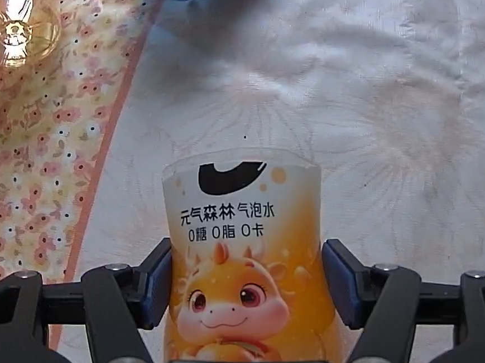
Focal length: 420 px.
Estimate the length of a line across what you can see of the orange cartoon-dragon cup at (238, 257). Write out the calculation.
True span ≈ 4.1 cm
Opposite edges: (172, 258), (320, 257)
Apparent span = sqrt((320 - 172)^2 + (258 - 257)^2) = 148 px
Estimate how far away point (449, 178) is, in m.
0.17
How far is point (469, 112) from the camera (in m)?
0.18
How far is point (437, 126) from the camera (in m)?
0.18
